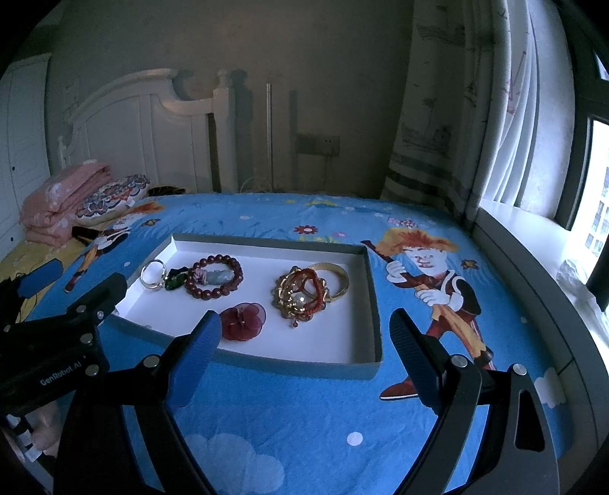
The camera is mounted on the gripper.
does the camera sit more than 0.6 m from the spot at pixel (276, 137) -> Yes
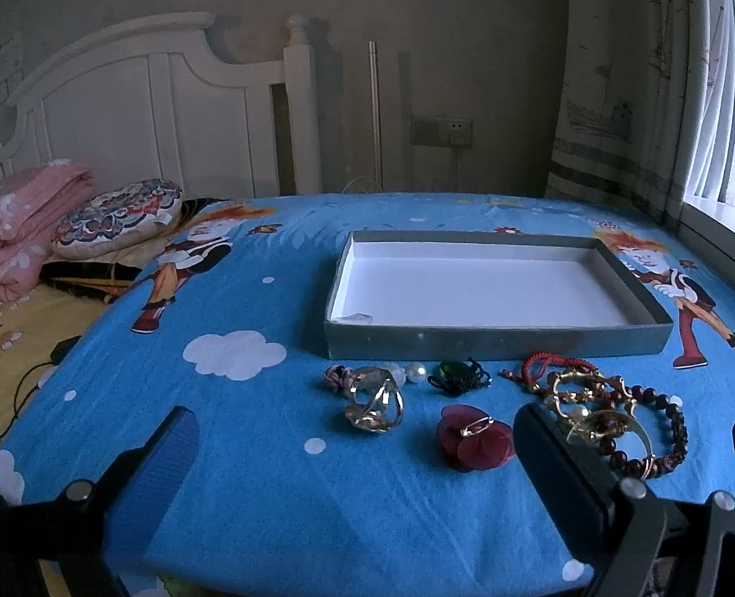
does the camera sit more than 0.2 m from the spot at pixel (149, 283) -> Yes
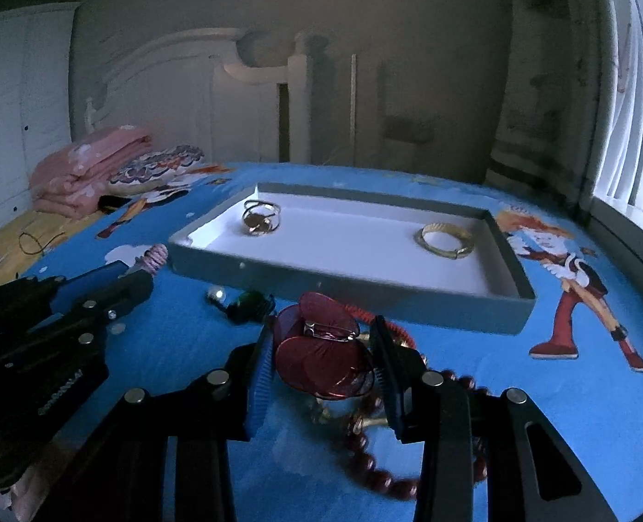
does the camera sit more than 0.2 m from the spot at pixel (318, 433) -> No
